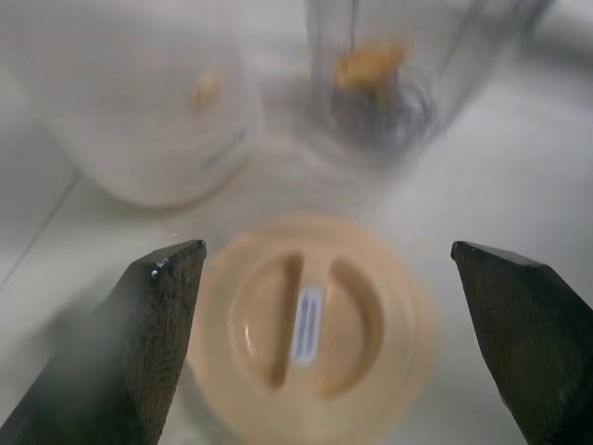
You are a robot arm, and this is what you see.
[request] Who's closer to the camera, point (157, 268) or the lid located at (305, 324)?
[reply] point (157, 268)
[request] Who's closer to the camera, point (171, 282) or point (235, 134)?
[reply] point (171, 282)
[request] Who's closer to the camera, point (296, 155) or point (236, 290)?
[reply] point (236, 290)
[request] Who's closer to the camera, point (296, 242) or point (511, 384)?
[reply] point (511, 384)
